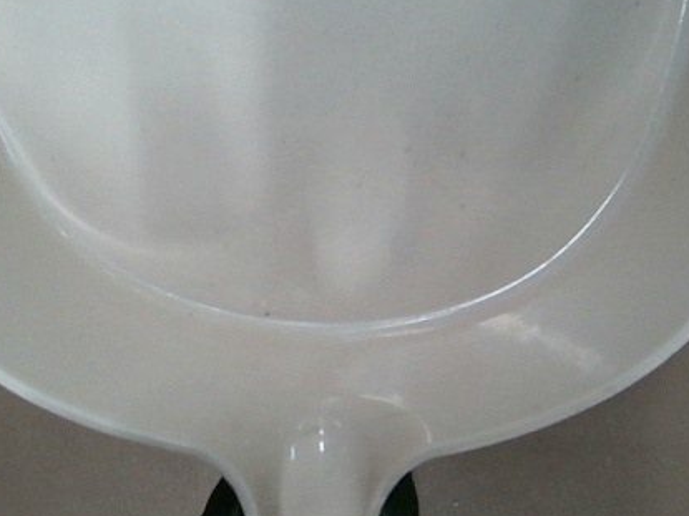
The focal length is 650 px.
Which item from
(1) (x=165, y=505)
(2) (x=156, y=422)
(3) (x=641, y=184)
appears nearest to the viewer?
(2) (x=156, y=422)

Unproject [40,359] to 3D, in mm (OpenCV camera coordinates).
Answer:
(-71, 24, 150)

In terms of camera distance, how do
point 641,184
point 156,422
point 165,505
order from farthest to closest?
point 165,505 > point 641,184 > point 156,422

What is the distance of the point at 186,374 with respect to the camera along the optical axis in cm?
16.7

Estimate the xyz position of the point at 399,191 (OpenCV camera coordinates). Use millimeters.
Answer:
(16, -20, 193)

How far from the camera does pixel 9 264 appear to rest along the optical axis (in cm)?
16.9

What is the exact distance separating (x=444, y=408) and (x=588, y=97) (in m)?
0.101

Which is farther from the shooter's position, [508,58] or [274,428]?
[508,58]

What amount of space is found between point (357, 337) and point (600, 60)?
107mm

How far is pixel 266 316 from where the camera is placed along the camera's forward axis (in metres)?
0.193

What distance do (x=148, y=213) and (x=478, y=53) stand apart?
108mm

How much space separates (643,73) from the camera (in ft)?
0.600

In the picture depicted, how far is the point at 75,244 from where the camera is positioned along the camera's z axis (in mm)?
192

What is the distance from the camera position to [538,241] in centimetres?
18.9

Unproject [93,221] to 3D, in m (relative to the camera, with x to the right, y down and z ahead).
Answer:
(-0.075, -0.011, 0.194)

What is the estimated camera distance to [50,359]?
15.2cm

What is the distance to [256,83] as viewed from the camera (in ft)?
0.625

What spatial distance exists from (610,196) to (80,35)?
0.161 meters

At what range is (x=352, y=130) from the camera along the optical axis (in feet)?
0.627

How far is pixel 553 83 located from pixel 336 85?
0.208ft

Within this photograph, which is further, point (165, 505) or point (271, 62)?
point (165, 505)

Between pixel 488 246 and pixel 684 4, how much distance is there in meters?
0.086

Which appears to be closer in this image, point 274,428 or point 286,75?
point 274,428
